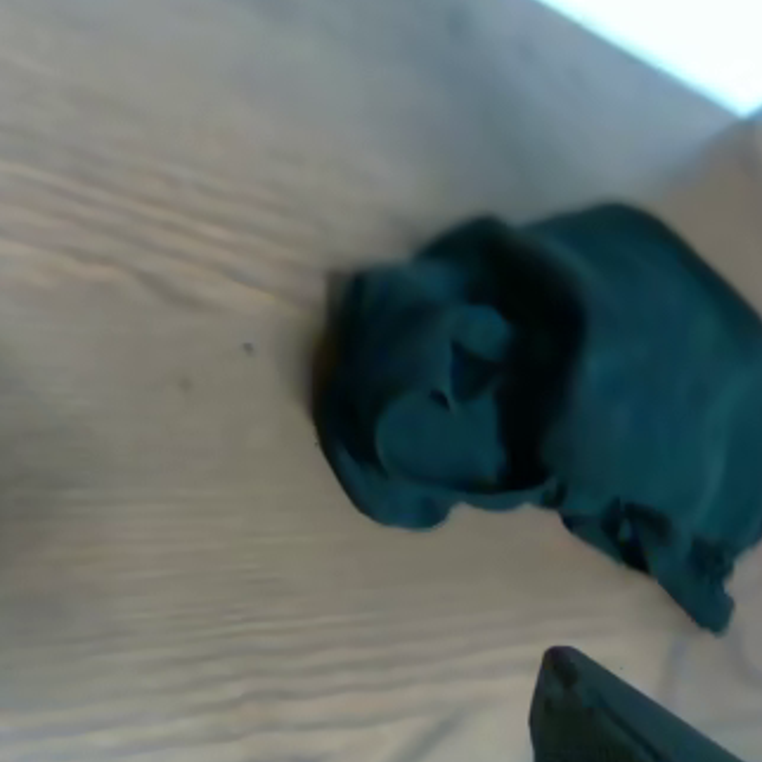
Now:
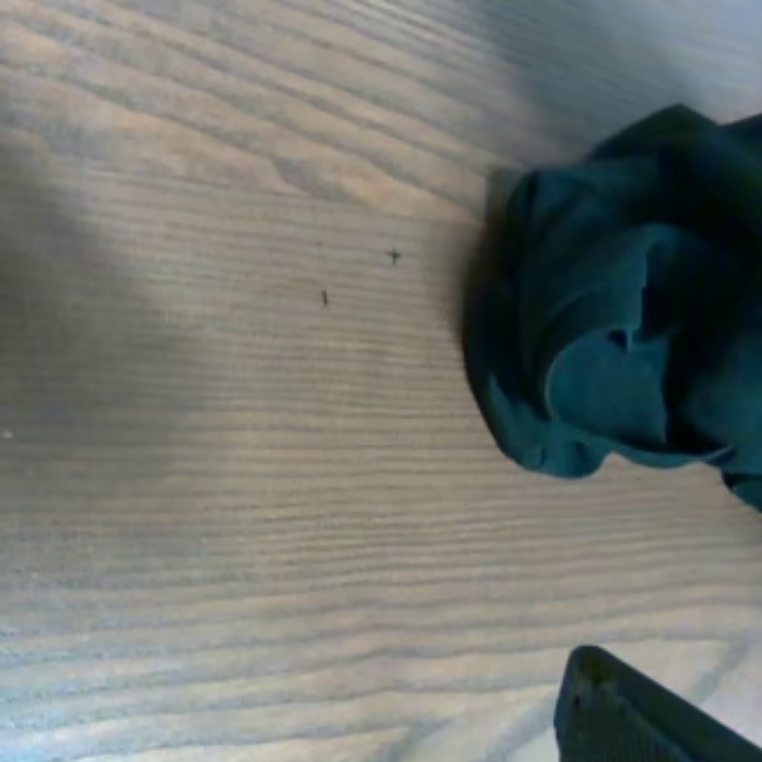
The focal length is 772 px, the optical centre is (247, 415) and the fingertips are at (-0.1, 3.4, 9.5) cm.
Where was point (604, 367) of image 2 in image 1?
[435, 426]
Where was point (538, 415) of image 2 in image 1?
[381, 473]
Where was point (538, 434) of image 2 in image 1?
[386, 491]
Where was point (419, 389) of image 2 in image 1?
[278, 460]
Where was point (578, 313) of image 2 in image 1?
[399, 380]
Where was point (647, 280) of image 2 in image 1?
[454, 353]
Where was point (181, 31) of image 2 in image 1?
[48, 175]
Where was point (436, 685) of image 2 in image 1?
[313, 723]
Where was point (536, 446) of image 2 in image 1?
[385, 502]
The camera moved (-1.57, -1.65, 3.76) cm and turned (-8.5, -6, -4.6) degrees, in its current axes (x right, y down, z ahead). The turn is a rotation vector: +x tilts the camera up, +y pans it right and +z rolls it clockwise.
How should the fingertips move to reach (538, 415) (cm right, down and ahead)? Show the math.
Match in image 1: (381, 473)
Lens distortion: small
Without the rotation = (381, 473) rotated by (8.5, 6, 4.6) degrees = (465, 372)
Shift in x = 465 - 538 = -73 px
Pixels from centre = 465 - 247 = 218 px
Depth = (focal length * move right - pixels from centre * move ahead) / shift = (772 * (-1.57) - 218 * 3.76) / (-73) = (-1212.04 - 819.68) / (-73) = -2031.72 / (-73) = 27.8 cm
Right of the camera = (x - centre x) * depth / focal length = (538 - 247) * 27.8 / 772 = 10.5 cm
Down from the camera = (y - centre y) * depth / focal length = (415 - 415) * 27.8 / 772 = 0.0 cm
Offset = (right, down, depth) - fingertips = (10.5, 0.0, 27.8) - (-0.1, 3.4, 9.5) = (10.6, -3.4, 18.3) cm
Would closing now pinch that exact spot? no
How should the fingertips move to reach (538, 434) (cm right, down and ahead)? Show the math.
Match in image 1: (386, 491)
Lens distortion: small
Without the rotation = (386, 491) rotated by (8.5, 6, 4.6) degrees = (468, 391)
Shift in x = 468 - 538 = -70 px
Pixels from centre = 468 - 247 = 221 px
Depth = (focal length * move right - pixels from centre * move ahead) / shift = (772 * (-1.57) - 221 * 3.76) / (-70) = (-1212.04 - 830.96) / (-70) = -2043 / (-70) = 29.2 cm
Right of the camera = (x - centre x) * depth / focal length = (538 - 247) * 29.2 / 772 = 11.0 cm
Down from the camera = (y - centre y) * depth / focal length = (434 - 415) * 29.2 / 772 = 0.7 cm
Offset = (right, down, depth) - fingertips = (11.0, 0.7, 29.2) - (-0.1, 3.4, 9.5) = (11.1, -2.7, 19.7) cm
Would closing now pinch that exact spot? no
